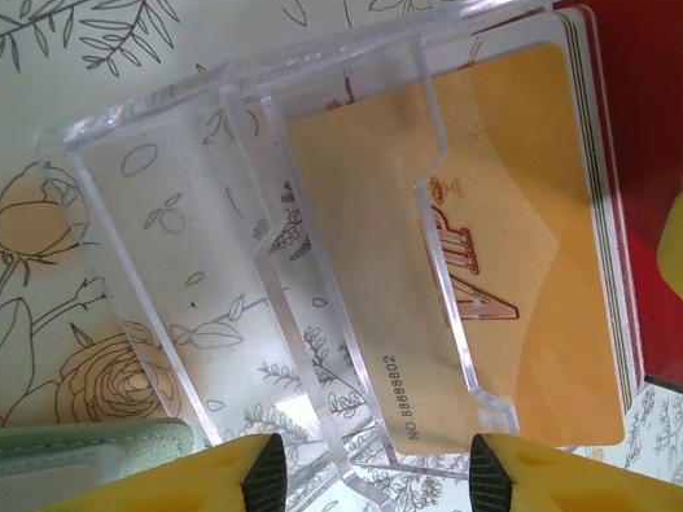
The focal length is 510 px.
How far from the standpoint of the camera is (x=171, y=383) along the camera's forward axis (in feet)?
0.37

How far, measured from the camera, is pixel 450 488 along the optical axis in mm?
174

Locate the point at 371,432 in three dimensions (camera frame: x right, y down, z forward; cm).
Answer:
(0.9, 5.3, 15.0)

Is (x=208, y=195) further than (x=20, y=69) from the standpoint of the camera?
Yes

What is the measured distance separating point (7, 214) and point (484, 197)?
0.09 meters

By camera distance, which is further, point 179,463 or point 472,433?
point 472,433

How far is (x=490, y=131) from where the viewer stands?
90mm

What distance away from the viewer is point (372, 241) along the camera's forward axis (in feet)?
0.35

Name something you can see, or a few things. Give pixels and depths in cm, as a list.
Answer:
- red card (662,154): 8.9 cm

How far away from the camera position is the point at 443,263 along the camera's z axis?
0.10 m

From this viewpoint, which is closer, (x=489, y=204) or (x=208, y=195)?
(x=489, y=204)

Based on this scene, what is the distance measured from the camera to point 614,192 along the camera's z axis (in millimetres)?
94

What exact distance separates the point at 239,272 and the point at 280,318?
0.65 inches

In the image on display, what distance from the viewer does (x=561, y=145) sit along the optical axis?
87 mm

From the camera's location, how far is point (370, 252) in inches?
4.23

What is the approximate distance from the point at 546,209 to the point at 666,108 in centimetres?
2.7

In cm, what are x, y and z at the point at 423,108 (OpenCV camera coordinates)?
(1.5, -2.7, 9.3)

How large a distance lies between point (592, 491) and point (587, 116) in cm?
6.1
